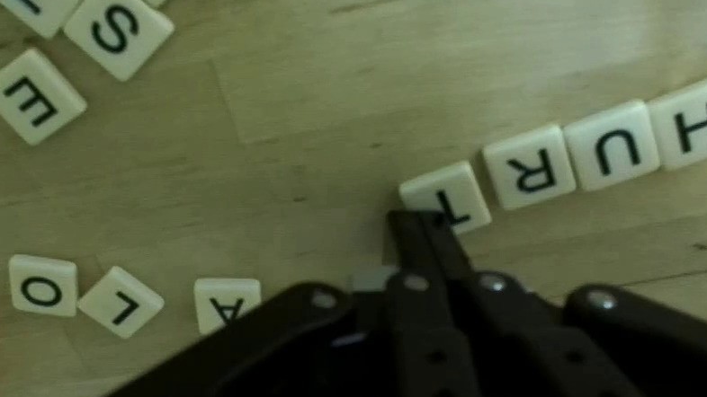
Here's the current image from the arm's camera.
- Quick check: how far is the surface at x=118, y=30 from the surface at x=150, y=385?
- 0.085 metres
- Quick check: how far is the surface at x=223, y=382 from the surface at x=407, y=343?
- 0.028 metres
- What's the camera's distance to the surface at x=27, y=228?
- 0.177 metres
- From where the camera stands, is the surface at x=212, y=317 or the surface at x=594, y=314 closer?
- the surface at x=594, y=314
